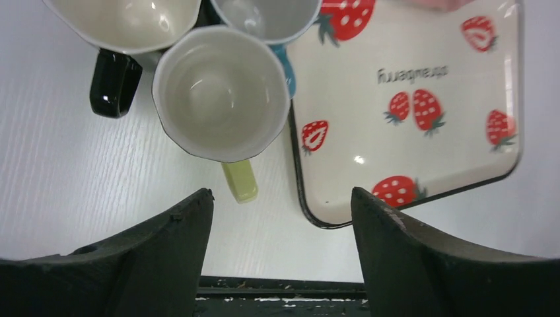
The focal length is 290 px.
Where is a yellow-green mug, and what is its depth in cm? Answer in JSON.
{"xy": [221, 92], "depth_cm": 27.1}
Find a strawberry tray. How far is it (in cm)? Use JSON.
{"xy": [455, 152], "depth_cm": 38.8}
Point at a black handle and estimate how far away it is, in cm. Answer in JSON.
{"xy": [115, 84], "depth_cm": 16.4}
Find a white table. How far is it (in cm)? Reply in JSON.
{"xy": [79, 172], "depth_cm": 24.8}
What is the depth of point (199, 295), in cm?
29.6
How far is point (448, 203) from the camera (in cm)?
39.5
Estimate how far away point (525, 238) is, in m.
0.46
